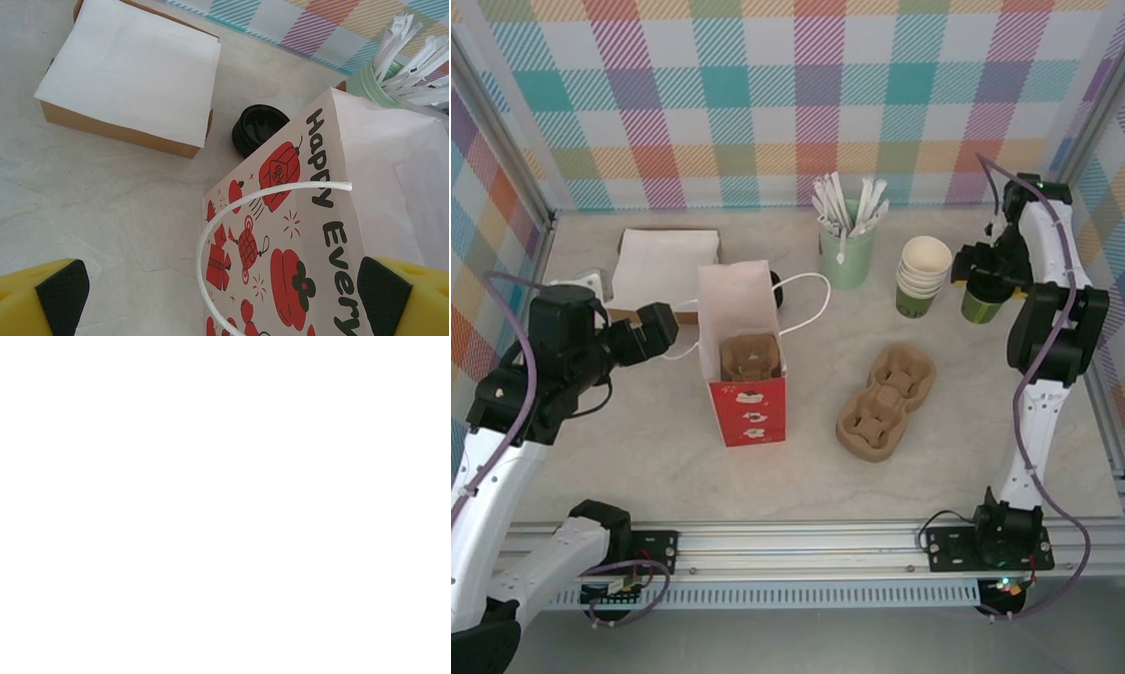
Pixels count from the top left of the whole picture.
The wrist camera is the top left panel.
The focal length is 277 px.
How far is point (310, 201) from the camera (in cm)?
18.2
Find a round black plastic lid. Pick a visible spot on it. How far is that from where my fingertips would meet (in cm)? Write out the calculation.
Where the fingertips would meet: at (223, 273), depth ≈ 9.3 cm
Round black plastic lid: at (259, 127), depth ≈ 44.0 cm
Ahead = object depth - fingertip depth = 44.0 - 9.3 = 34.7 cm
Right of the fingertips ≈ 6.1 cm
Down from the fingertips ≈ -10.1 cm
Straight-line distance = √(ahead² + right² + down²) = √(34.7² + 6.1² + (-10.1)²) = 36.7 cm
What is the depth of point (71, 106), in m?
0.316
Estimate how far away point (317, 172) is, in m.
0.179
